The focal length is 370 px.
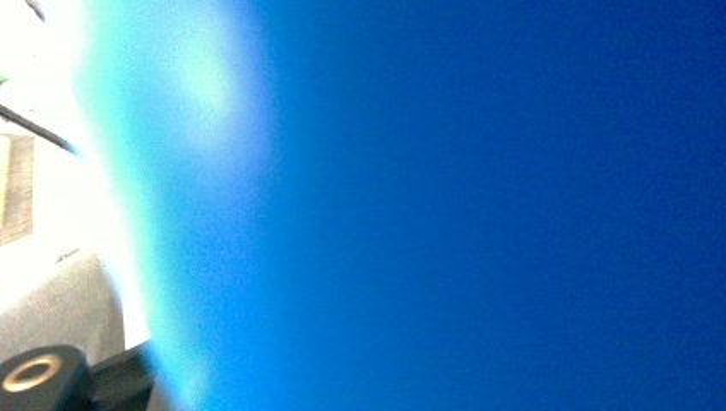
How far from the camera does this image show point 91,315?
40.7 cm

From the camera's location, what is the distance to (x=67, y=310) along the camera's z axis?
39.4 cm

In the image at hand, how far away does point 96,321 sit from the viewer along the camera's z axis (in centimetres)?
40.9

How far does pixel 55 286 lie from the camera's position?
402 millimetres
